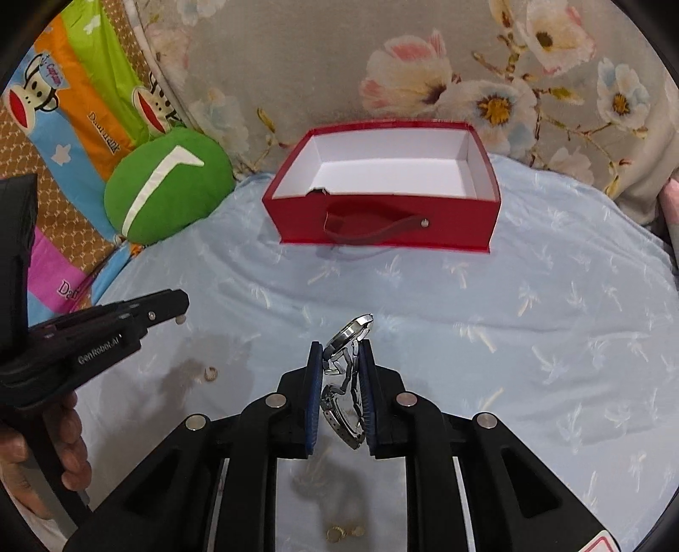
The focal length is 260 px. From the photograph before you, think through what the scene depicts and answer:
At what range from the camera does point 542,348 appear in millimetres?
215

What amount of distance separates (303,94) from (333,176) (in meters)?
0.189

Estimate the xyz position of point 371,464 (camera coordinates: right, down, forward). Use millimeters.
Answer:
(24, 146, 178)

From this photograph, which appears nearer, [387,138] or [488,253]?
[488,253]

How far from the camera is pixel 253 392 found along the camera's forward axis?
0.241 metres

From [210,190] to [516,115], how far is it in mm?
705

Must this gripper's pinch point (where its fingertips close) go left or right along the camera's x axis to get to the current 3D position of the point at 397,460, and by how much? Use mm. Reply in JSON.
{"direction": "right", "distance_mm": 45}

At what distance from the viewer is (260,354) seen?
274 millimetres

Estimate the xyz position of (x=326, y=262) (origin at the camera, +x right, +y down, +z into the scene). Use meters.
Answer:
(-0.020, -0.032, 0.366)

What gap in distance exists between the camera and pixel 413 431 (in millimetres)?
62

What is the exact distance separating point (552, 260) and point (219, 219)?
0.630m

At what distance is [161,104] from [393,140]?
61.4 centimetres

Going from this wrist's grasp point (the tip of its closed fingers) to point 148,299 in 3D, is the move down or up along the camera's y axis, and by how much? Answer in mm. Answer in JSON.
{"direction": "up", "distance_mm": 28}

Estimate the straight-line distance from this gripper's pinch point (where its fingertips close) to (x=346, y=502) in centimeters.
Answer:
13.9

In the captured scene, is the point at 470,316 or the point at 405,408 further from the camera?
the point at 470,316

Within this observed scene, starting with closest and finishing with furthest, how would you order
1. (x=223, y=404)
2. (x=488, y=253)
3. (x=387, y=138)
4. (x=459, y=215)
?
(x=223, y=404)
(x=459, y=215)
(x=488, y=253)
(x=387, y=138)

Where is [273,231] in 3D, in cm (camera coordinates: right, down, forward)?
(-11.9, -9.5, 44.3)

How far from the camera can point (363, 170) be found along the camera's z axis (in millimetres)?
492

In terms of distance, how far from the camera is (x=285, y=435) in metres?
0.064

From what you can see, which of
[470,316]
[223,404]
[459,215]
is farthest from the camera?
[459,215]

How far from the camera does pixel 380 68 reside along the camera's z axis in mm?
347

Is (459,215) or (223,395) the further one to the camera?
(459,215)

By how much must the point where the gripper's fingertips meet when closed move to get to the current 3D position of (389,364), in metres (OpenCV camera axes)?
(0.046, 0.040, 0.114)

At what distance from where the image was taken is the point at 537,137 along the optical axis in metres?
0.355

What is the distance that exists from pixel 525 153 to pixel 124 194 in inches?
36.16

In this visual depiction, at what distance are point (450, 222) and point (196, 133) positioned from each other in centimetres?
65.7

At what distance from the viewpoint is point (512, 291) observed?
275 millimetres
